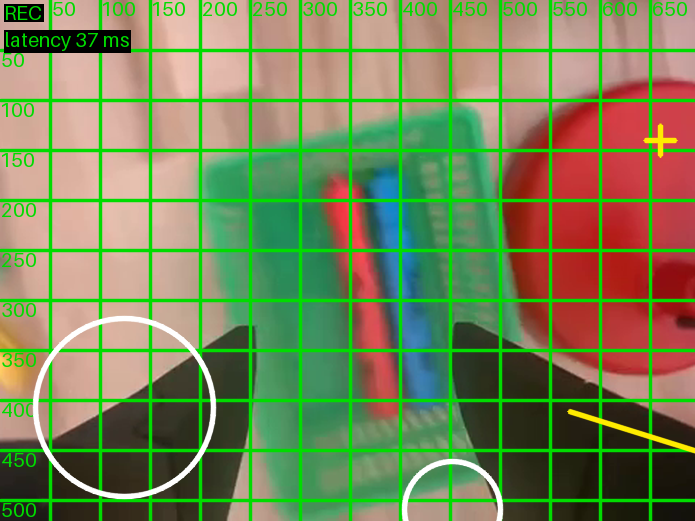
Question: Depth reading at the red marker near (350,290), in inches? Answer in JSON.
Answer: {"value_in": 9.1}

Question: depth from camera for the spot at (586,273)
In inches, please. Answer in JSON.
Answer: {"value_in": 9.3}

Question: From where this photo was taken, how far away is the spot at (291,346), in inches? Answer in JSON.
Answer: {"value_in": 9.4}

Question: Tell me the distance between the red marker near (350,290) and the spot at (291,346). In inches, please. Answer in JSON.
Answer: {"value_in": 1.7}

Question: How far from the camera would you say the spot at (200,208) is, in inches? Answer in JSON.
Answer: {"value_in": 9.1}

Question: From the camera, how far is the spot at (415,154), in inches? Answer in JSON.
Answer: {"value_in": 8.3}

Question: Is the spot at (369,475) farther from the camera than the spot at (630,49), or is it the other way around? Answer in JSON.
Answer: {"value": "spot at (630,49)"}

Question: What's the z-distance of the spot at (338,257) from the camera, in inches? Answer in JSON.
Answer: {"value_in": 9.3}

